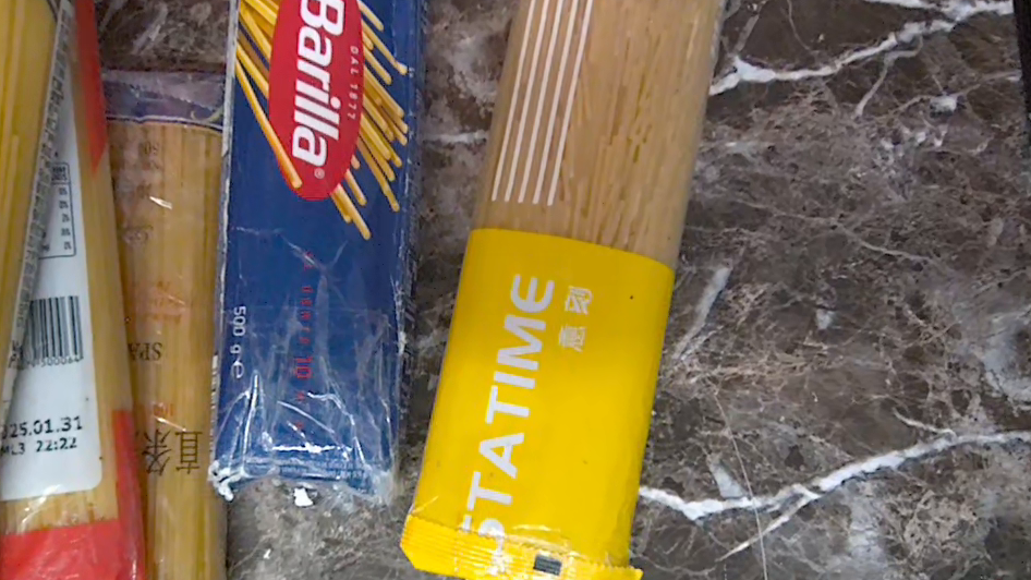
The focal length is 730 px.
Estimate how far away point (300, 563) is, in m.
0.28
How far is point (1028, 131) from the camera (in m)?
0.32
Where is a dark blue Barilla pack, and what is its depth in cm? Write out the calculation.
Location: (322, 185)
Opposite edges: (229, 102), (418, 111)
Span in pixels = √((418 - 229)² + (111 - 102)²) = 189 px
True span ≈ 6.8 cm
Depth = focal length × true span / span in pixels = 730 × 6.8 / 189 = 26.3 cm
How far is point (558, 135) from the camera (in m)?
0.28
